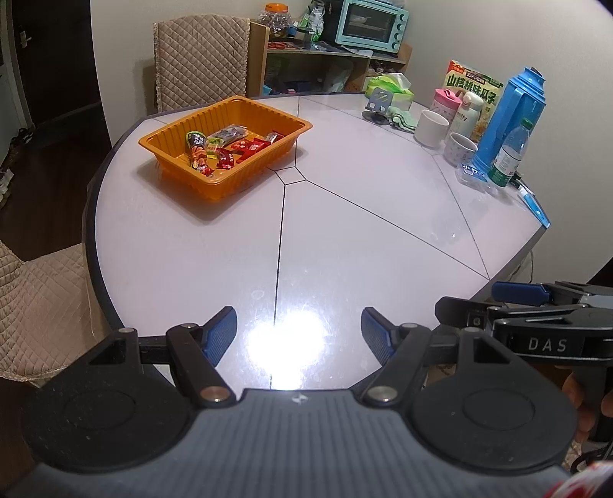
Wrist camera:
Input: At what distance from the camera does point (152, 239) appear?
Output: about 39.2 cm
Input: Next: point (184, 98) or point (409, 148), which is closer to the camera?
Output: point (409, 148)
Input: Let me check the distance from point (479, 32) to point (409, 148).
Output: about 96.7 cm
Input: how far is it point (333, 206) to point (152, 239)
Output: about 30.4 cm
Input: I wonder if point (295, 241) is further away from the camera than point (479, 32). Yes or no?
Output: no
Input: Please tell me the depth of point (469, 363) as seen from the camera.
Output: about 6.5 cm
